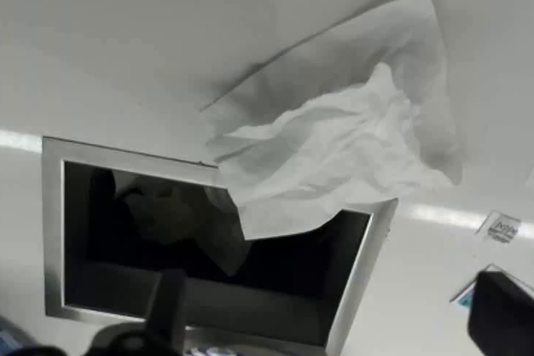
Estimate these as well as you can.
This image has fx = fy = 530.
Side to side, the width of the paper towel located at (337, 138) is about 17.5 centimetres.
The paper towel located at (337, 138) appears at a camera distance of 39.8 centimetres.
